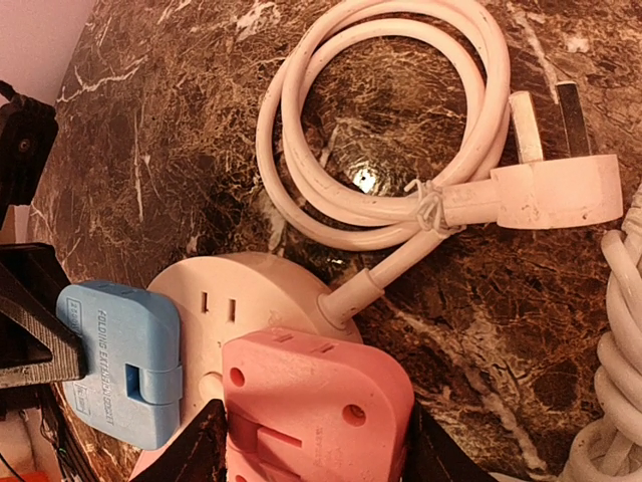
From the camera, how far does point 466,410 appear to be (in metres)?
0.101

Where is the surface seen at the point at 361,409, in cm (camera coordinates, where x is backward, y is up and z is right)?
(-7.1, -3.8, 1.1)

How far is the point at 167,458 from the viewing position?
0.199 ft

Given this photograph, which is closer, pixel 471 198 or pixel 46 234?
pixel 471 198

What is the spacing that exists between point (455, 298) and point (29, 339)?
17.4cm

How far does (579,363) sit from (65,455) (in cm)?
57.3

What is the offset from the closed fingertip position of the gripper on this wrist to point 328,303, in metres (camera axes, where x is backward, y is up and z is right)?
(-0.016, 0.032, 0.005)

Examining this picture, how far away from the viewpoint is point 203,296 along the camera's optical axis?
12.4cm

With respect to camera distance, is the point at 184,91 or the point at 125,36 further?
the point at 125,36

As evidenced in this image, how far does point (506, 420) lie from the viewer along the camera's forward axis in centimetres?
9.3

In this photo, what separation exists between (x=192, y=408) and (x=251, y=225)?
0.084 m

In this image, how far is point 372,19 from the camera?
0.397 feet

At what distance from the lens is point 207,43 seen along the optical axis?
181mm

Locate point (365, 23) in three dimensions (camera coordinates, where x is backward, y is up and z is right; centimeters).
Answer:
(-11.9, 8.8, 2.2)

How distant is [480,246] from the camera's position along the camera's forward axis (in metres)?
0.102

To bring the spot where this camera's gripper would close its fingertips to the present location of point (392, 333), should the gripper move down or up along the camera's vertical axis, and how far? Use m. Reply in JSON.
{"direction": "up", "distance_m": 0.019}

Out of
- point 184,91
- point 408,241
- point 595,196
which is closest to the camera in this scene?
point 595,196

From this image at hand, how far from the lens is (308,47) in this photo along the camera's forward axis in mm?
126

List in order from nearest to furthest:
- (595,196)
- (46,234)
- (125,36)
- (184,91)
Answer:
1. (595,196)
2. (184,91)
3. (125,36)
4. (46,234)

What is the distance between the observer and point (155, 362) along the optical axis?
11.0 cm

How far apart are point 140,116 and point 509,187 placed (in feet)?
0.777

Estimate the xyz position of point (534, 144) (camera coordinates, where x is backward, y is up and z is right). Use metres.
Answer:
(-0.070, 0.024, 0.054)

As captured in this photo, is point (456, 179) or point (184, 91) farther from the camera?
point (184, 91)

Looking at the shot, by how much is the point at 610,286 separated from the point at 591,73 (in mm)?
71

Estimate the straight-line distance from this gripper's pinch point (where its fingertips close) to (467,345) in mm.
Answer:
55

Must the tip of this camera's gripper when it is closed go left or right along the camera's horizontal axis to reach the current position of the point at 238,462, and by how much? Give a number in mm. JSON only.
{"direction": "left", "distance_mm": 24}

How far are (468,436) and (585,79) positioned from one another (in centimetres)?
13.0
